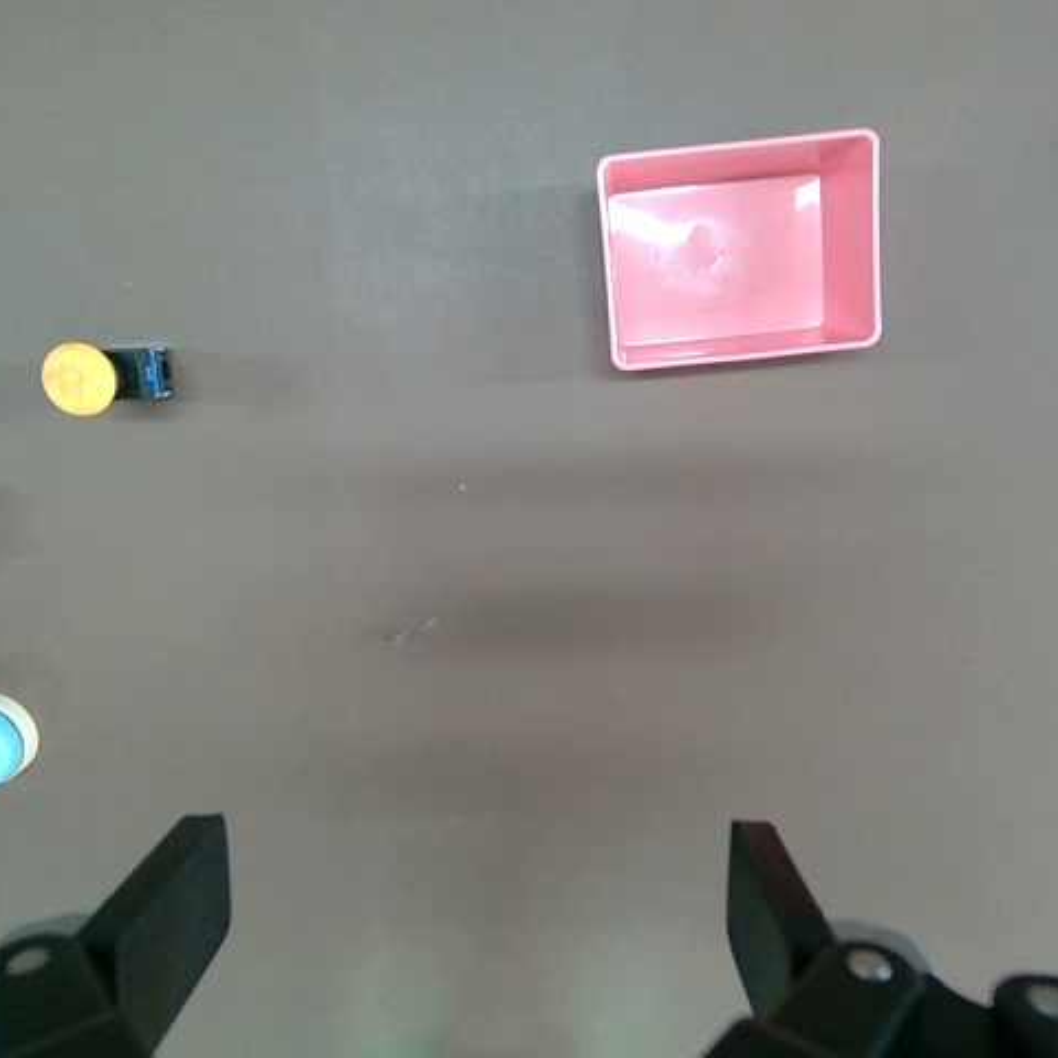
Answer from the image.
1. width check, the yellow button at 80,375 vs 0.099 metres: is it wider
no
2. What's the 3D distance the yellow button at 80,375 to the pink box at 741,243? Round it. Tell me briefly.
I get 0.38 metres.
